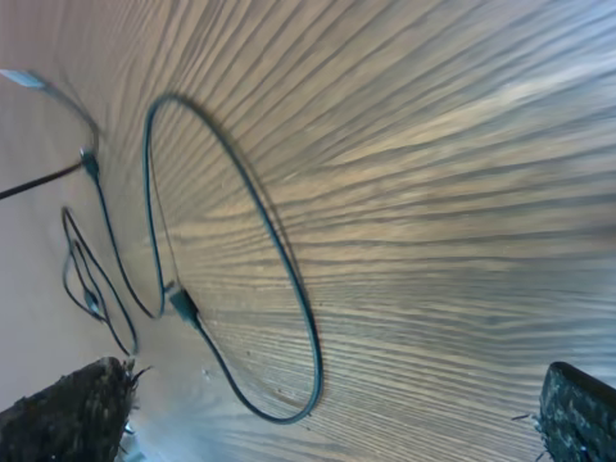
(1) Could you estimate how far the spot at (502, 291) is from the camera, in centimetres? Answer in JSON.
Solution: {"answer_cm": 13.7}
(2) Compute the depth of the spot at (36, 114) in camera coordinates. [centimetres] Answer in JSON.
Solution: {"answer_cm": 60.6}
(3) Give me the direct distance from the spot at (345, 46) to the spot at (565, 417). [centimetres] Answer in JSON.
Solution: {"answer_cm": 13.6}
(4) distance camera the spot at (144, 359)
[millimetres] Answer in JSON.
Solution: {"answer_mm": 601}
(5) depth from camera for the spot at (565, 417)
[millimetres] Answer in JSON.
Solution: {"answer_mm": 83}
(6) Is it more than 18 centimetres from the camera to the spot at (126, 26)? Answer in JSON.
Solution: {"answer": true}
